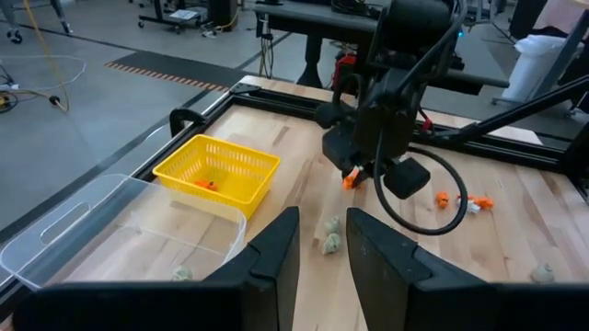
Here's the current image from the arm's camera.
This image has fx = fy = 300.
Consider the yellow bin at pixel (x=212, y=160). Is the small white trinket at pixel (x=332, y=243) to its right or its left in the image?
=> right
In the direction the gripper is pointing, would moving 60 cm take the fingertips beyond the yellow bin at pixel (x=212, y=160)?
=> yes
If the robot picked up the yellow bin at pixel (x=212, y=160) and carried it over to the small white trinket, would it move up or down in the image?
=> down
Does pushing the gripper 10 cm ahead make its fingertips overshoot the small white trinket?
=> no
